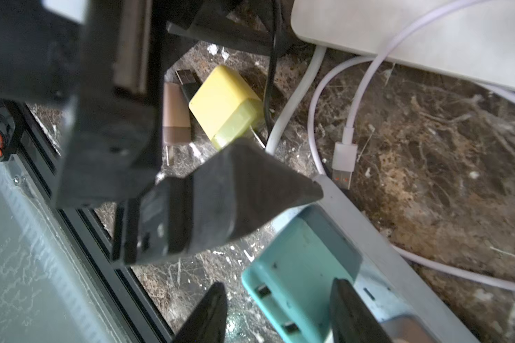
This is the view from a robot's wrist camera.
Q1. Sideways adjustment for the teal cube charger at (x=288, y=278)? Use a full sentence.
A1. The horizontal offset in the image from the tool tip to the teal cube charger at (x=288, y=278) is 0.3cm to the right.

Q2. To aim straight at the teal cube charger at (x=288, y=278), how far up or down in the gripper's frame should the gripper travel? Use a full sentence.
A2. The TCP, moving up or down in the tool frame to center on the teal cube charger at (x=288, y=278), needs to go 0.5cm up.

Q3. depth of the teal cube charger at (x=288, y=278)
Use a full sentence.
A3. The distance between the lens and the teal cube charger at (x=288, y=278) is 9.6cm.

